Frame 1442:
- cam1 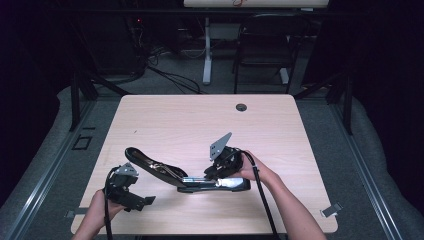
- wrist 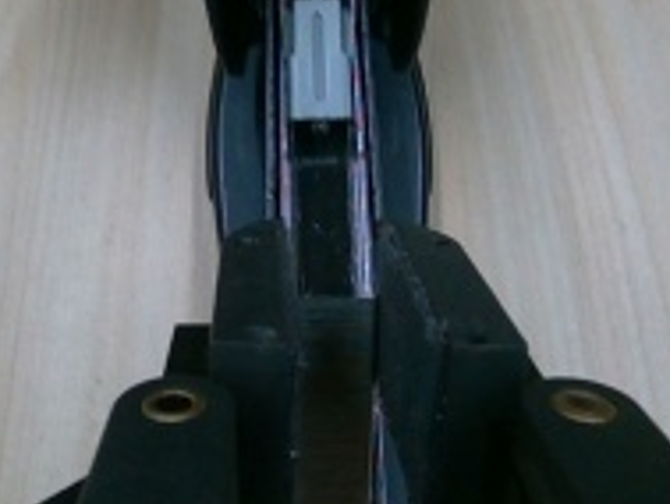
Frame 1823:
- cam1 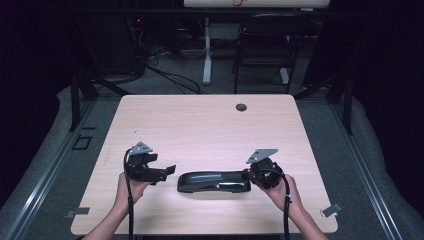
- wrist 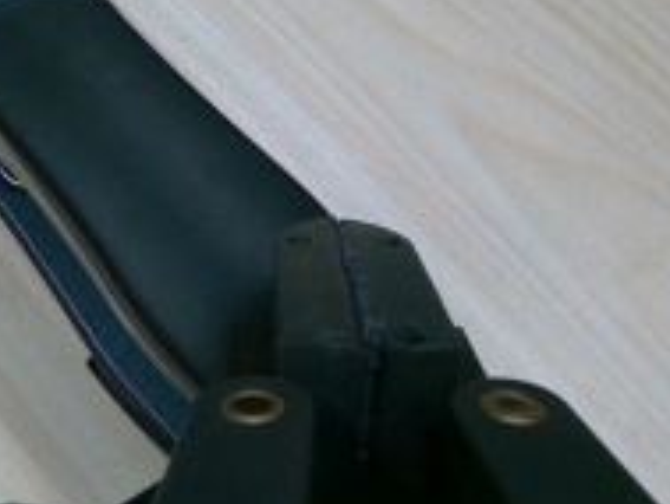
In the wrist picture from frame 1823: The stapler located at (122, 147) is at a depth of 108 millimetres.
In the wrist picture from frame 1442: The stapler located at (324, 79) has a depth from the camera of 154 millimetres.
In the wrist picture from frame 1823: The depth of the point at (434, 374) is 81 millimetres.
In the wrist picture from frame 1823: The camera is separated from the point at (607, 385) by 197 millimetres.
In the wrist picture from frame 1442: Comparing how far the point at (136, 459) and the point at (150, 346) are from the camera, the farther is the point at (150, 346).
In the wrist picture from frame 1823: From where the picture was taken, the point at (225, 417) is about 72 millimetres away.
